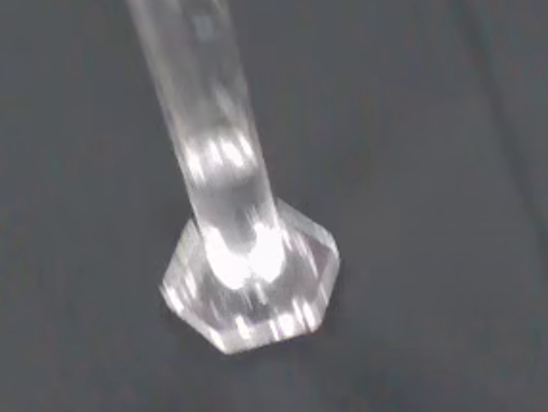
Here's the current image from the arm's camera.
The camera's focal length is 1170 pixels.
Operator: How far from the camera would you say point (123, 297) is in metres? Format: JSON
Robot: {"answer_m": 0.419}
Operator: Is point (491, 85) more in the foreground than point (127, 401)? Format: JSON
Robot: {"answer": false}
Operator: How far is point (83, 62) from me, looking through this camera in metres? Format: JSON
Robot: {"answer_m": 0.511}
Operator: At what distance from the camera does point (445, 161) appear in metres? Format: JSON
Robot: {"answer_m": 0.441}
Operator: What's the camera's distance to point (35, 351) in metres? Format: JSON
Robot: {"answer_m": 0.409}
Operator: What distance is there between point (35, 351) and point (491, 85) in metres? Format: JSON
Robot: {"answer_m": 0.204}
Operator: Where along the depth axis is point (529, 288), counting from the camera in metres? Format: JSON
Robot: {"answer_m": 0.396}
